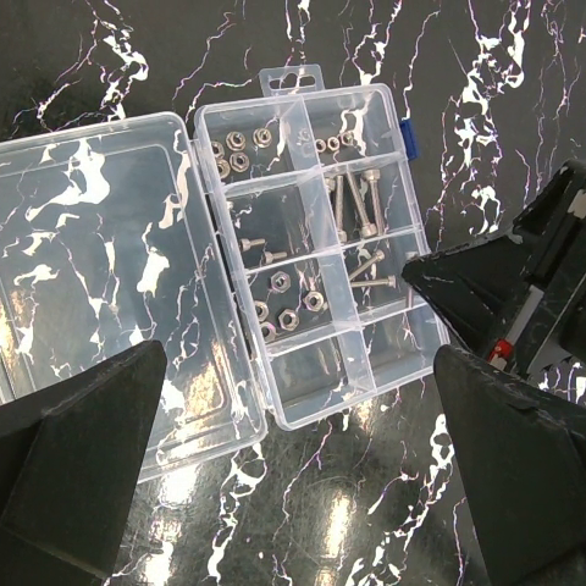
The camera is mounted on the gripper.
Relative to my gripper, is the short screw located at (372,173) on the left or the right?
right
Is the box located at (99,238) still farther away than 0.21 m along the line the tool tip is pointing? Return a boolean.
false
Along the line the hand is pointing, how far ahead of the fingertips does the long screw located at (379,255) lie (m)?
0.17
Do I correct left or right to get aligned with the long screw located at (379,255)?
right
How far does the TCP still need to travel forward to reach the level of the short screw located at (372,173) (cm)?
21
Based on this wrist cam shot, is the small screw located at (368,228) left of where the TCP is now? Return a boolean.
false
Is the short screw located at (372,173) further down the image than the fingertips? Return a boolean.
false
